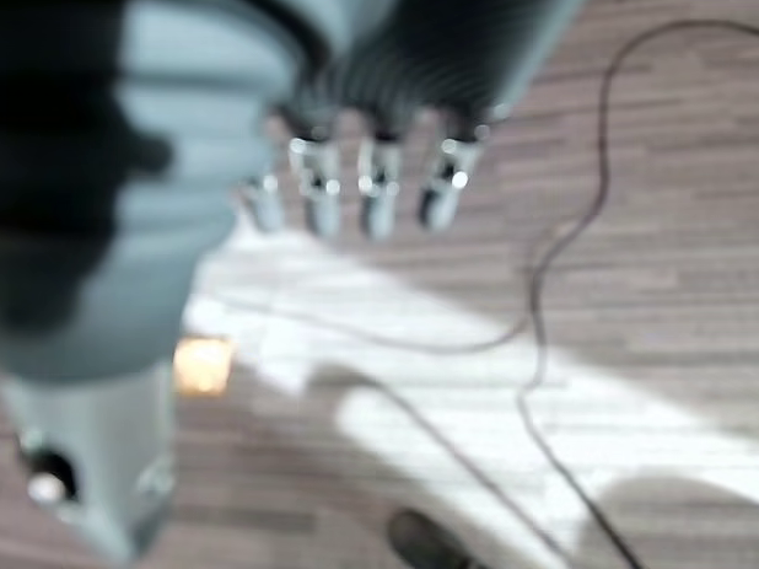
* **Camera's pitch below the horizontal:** 59°
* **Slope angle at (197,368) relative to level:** 12°
